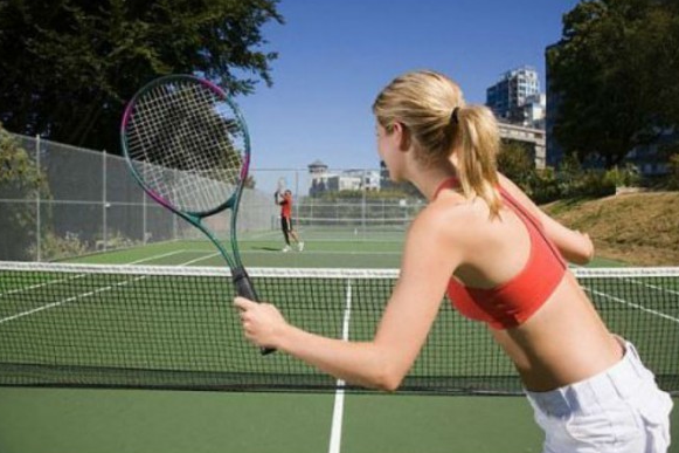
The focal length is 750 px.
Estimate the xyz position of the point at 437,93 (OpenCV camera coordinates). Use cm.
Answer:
(20, -27, 154)

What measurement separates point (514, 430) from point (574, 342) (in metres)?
3.13

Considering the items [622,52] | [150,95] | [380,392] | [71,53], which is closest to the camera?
[150,95]

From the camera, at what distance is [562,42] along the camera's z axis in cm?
4929

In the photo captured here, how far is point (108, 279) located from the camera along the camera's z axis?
39.9 feet

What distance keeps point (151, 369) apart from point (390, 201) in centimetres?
2362

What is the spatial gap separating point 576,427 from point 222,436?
3.08 metres

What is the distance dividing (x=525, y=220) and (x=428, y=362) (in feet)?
15.9

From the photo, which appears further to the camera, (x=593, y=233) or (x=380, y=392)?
(x=593, y=233)

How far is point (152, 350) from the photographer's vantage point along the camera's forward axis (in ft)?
21.8

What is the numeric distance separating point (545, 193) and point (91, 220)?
79.4 ft

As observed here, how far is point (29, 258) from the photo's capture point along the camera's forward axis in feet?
43.8

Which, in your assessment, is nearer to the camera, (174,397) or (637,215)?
(174,397)

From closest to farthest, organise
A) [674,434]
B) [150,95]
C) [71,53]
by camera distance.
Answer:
[150,95] < [674,434] < [71,53]

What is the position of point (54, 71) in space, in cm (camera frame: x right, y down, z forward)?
(-793, -429, 2085)

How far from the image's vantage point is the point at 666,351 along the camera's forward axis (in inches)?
264

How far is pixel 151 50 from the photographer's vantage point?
21.6 meters

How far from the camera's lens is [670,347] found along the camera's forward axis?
694cm

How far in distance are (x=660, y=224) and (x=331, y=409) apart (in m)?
18.8

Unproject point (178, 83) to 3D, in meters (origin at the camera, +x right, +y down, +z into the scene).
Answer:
(-0.73, -0.65, 3.42)

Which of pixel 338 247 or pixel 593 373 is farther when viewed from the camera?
pixel 338 247

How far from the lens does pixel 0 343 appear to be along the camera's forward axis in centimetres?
676

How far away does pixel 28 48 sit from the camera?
20321mm
